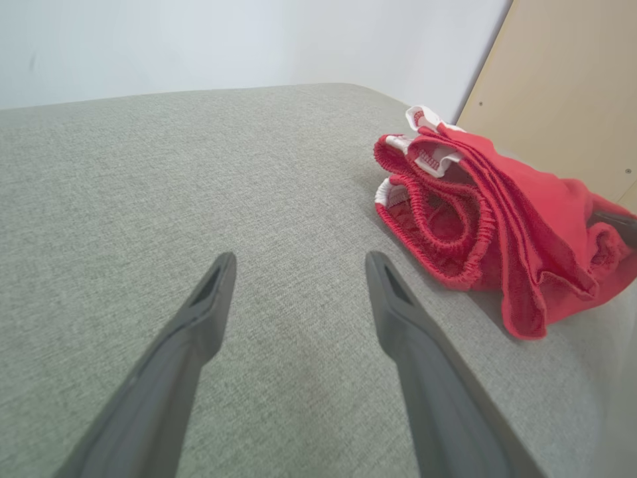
From this vantage point, how far off is the point at x=580, y=347? Reply in plain English.
=> The range from the camera to the point at x=580, y=347 is 8.1 inches.
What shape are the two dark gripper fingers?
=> Long, with rounded tips
Which is farther away in this picture, the point at x=619, y=310 or the point at x=30, y=228? Reply in plain English.
=> From the camera's viewpoint, the farther of the point at x=619, y=310 and the point at x=30, y=228 is the point at x=619, y=310.
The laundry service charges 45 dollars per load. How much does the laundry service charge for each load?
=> 45 dollars
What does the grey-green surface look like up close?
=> It has a fine, speckled texture.
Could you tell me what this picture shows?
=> A crumpled red cloth item with white trim lies on a grey-green surface, with two dark gripper fingers in the foreground and pale walls or panels behind.
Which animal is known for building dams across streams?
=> The beaver
